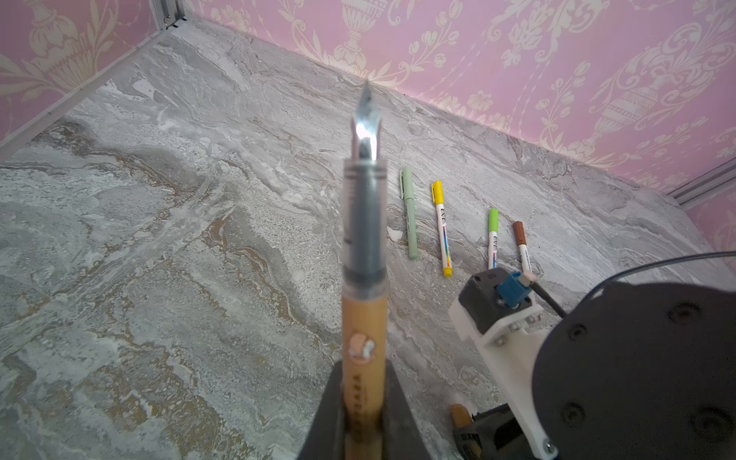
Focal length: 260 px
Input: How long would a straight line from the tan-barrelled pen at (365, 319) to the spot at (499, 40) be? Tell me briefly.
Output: Looks like 56.1 cm.
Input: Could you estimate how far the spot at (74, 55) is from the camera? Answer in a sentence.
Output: The spot at (74, 55) sits about 33.8 cm away.
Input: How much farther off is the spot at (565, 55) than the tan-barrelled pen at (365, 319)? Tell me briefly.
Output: Close to 39.8 cm.
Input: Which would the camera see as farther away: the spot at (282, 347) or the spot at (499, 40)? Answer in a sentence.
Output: The spot at (499, 40) is more distant.
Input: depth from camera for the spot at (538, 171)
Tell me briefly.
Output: Somewhere near 50.7 cm.
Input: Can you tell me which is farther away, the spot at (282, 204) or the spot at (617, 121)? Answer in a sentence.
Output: I think the spot at (617, 121).
